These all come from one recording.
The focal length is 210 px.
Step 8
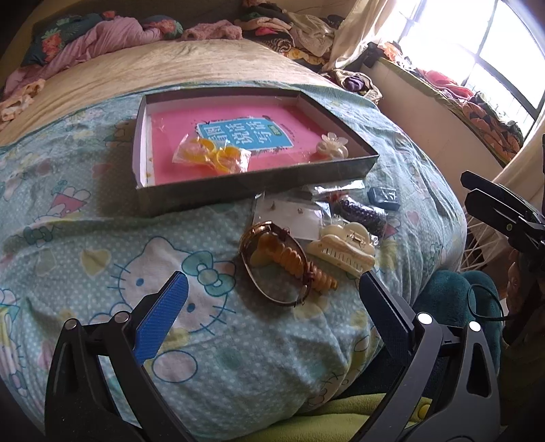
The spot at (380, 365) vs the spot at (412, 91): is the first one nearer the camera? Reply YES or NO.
YES

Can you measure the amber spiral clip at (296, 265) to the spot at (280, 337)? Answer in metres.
about 0.062 m

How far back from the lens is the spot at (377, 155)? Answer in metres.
about 0.262 m

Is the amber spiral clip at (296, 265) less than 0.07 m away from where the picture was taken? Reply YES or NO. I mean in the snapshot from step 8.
NO

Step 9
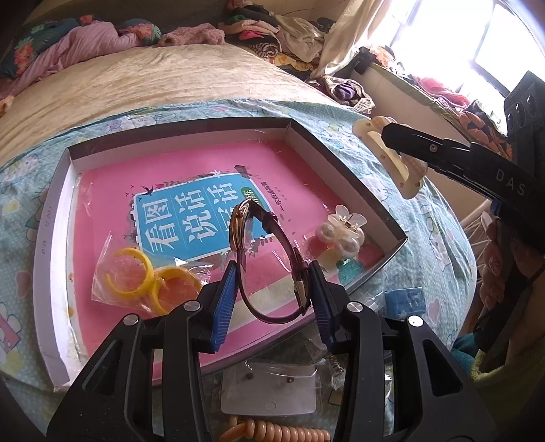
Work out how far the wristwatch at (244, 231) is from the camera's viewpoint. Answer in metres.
about 0.124 m

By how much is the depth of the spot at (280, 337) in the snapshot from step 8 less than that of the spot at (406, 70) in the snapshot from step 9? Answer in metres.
1.128 m

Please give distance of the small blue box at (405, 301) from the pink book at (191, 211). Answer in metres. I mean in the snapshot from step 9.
about 0.216 m

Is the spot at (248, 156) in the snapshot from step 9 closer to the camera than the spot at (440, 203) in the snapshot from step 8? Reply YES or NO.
YES

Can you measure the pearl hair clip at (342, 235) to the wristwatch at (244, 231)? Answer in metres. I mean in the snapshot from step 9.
about 0.094 m

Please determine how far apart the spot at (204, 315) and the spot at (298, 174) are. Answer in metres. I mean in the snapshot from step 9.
about 0.208 m

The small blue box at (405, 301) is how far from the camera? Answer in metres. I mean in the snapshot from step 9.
about 0.159 m

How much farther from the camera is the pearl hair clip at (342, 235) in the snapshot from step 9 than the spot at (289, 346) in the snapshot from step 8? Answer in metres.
0.036 m

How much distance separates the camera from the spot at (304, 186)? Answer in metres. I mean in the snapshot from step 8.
about 0.223 m

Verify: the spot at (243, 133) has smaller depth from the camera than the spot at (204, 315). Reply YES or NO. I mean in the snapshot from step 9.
NO

